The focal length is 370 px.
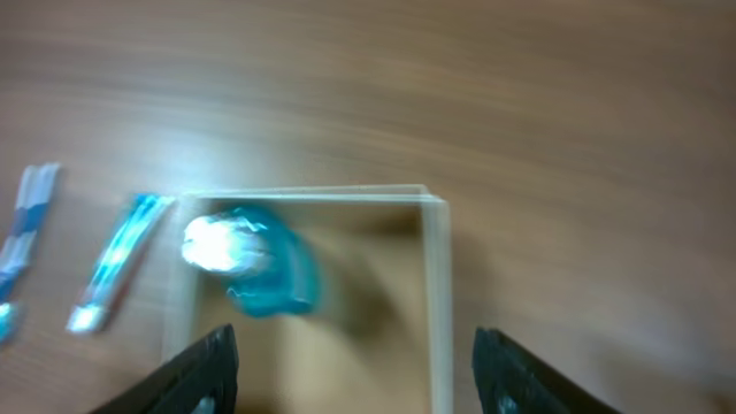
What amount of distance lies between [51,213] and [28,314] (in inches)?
4.17

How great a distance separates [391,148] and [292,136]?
0.110m

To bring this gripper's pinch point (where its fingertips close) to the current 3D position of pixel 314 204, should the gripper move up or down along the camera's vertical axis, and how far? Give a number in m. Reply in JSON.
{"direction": "up", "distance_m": 0.036}

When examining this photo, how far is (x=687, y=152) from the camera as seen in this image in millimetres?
381

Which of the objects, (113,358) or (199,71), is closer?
(113,358)

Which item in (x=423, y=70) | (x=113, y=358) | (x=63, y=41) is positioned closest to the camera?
(x=113, y=358)

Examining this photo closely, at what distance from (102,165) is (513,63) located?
18.77 inches

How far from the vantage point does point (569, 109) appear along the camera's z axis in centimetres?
40.1

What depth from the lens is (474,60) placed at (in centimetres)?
42.5

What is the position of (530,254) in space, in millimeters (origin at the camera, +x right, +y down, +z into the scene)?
(162, 47, 362)

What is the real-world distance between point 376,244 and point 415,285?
5.5 centimetres

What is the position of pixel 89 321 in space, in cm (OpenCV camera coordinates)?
(-26.2, 11.0, 35.1)

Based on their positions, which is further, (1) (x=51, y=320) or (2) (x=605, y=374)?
(1) (x=51, y=320)

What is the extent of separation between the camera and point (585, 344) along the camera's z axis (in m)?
0.337

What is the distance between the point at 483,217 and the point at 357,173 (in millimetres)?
137

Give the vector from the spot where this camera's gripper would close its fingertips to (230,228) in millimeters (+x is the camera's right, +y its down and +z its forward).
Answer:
(-74, -23, 111)

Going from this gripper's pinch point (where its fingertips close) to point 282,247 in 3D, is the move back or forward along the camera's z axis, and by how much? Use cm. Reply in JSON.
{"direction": "forward", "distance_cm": 15.9}

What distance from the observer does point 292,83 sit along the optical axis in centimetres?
43.0

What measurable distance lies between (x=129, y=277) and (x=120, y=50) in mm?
286

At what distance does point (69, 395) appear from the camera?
350 mm

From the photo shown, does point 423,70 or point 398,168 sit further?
point 423,70

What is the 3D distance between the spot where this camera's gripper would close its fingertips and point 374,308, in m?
0.267

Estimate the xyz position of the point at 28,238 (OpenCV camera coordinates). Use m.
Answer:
(-0.361, 0.035, 0.396)

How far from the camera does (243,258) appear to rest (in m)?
0.203

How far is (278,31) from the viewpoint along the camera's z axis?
17.77 inches

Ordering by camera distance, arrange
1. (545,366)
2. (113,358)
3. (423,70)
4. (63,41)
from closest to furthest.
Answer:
(545,366) → (113,358) → (423,70) → (63,41)

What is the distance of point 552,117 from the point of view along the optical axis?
40.0cm
